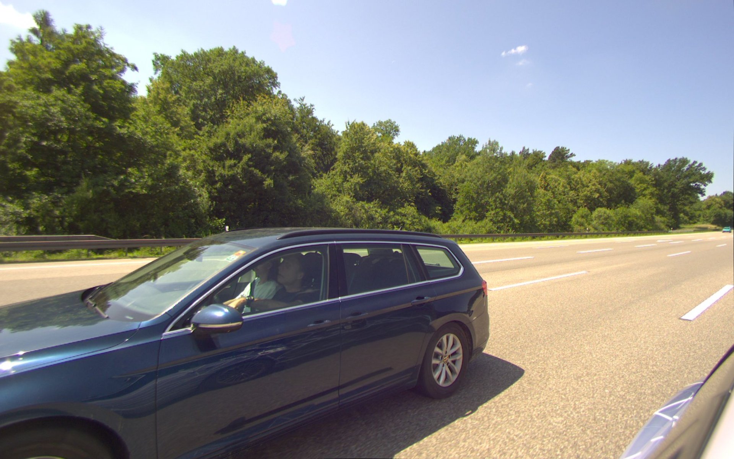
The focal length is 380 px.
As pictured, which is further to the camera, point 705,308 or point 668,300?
point 668,300

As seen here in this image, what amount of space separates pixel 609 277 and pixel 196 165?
2206 centimetres

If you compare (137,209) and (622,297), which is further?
(137,209)

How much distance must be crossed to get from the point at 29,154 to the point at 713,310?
26544 mm

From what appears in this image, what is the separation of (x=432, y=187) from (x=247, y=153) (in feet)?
122

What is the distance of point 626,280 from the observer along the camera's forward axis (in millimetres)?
10341

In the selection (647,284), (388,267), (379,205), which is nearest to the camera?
(388,267)

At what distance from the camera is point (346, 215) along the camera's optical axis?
3105cm

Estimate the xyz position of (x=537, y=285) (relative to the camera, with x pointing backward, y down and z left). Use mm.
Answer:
(-9470, 1442, -4385)

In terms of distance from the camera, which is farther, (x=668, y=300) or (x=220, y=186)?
(x=220, y=186)

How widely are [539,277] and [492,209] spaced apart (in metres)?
37.1

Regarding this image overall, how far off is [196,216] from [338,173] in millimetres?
14575

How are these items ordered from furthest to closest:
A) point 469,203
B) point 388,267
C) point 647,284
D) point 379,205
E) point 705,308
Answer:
point 469,203 → point 379,205 → point 647,284 → point 705,308 → point 388,267

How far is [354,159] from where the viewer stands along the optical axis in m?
35.6

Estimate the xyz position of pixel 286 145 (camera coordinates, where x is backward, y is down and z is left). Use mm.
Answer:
(-28652, -5791, 5715)

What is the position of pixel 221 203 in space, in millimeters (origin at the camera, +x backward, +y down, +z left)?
(-24678, -1357, 9133)

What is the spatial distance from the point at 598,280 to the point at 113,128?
24014mm

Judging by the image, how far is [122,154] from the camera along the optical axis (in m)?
24.6

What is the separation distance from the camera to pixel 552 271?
12177mm

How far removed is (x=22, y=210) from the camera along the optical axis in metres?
17.9

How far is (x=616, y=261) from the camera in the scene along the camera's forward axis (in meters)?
15.9

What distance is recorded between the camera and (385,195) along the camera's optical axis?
38226mm

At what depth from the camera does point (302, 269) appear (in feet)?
13.4
